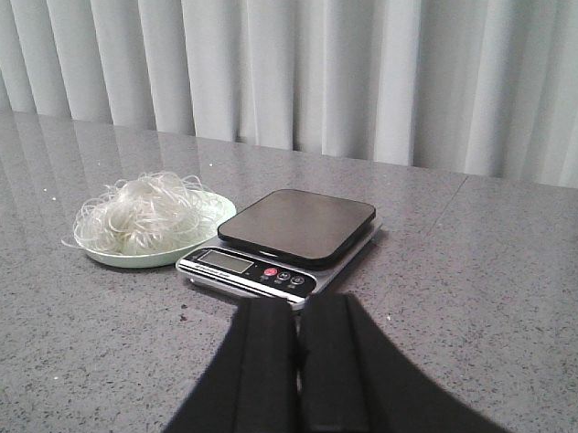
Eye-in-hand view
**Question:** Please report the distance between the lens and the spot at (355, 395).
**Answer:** 3.0 inches

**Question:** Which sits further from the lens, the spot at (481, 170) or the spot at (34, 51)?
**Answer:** The spot at (34, 51)

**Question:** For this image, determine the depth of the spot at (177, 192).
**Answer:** 21.0 inches

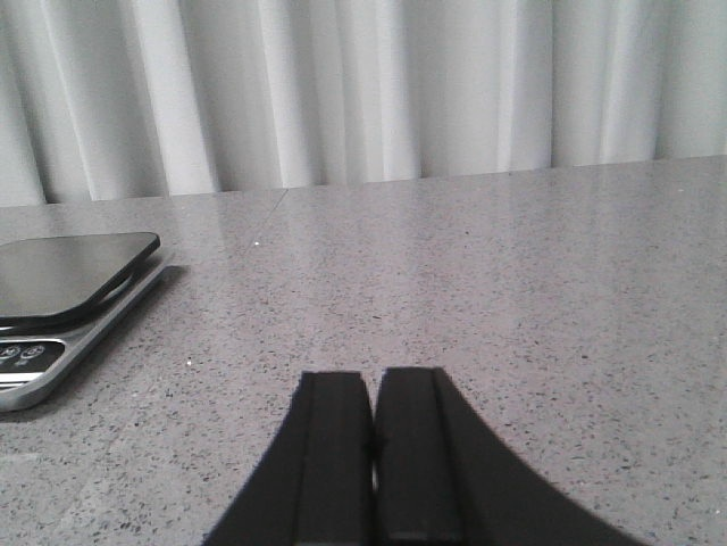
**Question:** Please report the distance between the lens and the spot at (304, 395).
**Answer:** 3.9 inches

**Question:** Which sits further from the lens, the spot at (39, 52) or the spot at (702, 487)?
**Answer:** The spot at (39, 52)

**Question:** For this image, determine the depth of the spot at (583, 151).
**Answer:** 27.2 inches

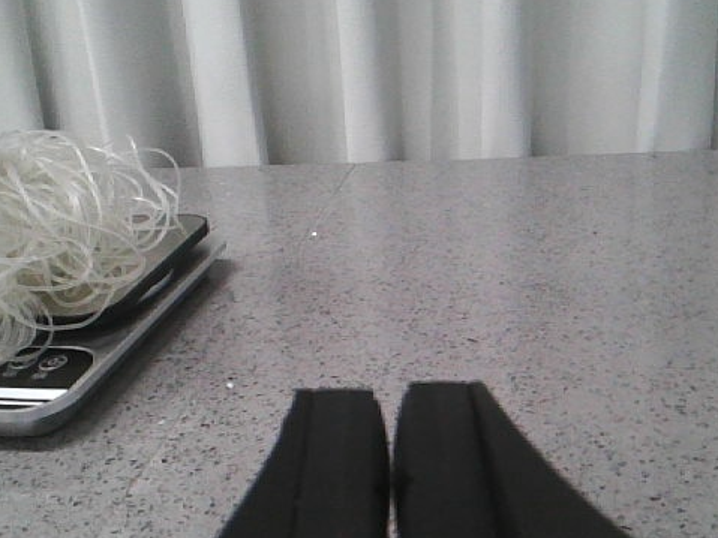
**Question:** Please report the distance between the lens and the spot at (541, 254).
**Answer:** 18.4 inches

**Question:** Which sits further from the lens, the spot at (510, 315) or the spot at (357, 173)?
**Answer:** The spot at (357, 173)

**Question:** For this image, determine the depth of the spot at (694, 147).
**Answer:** 26.4 inches

